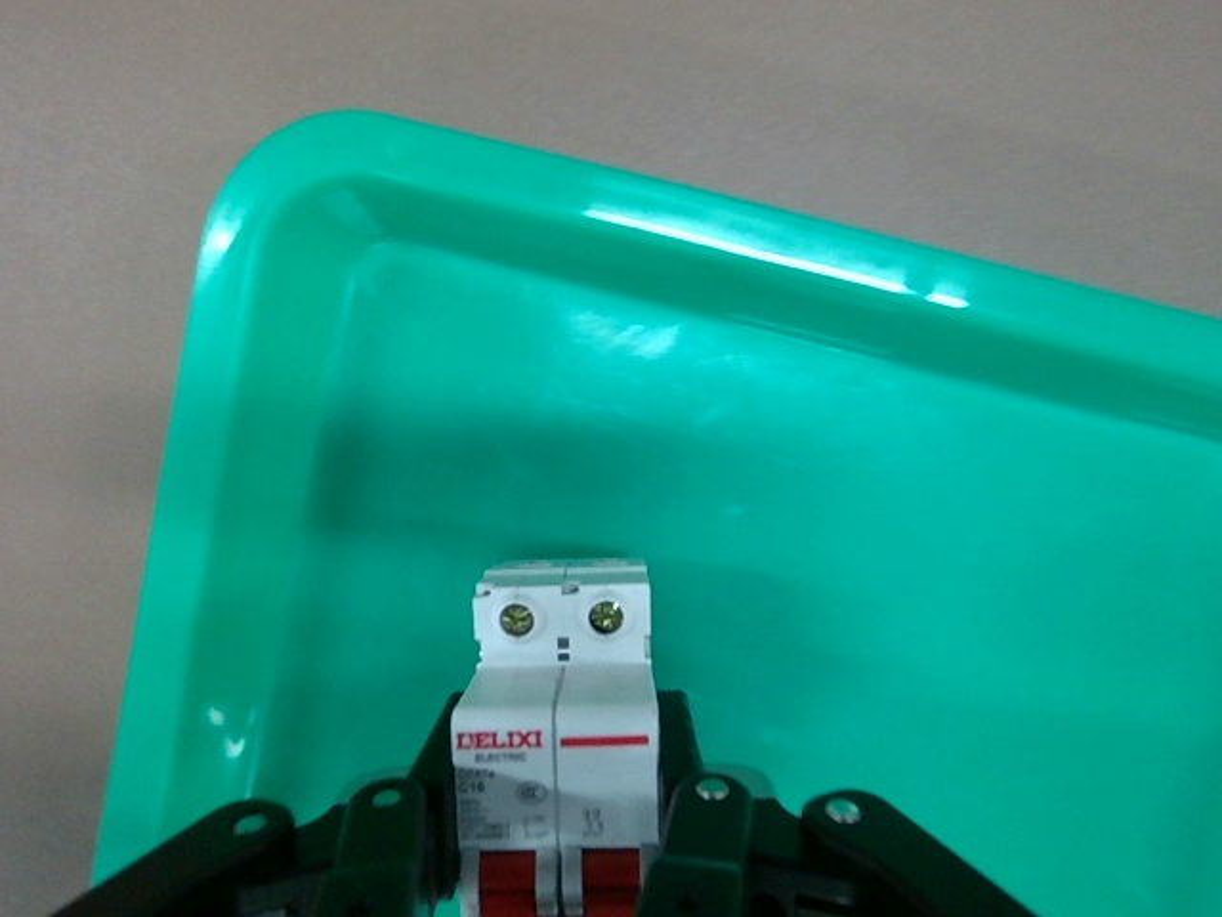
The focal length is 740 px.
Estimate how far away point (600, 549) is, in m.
0.20
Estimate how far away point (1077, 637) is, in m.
0.20
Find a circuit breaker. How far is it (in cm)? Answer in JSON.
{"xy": [564, 726], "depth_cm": 12.9}
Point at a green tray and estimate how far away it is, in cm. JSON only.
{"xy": [862, 572], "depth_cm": 20.2}
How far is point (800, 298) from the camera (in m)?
0.18
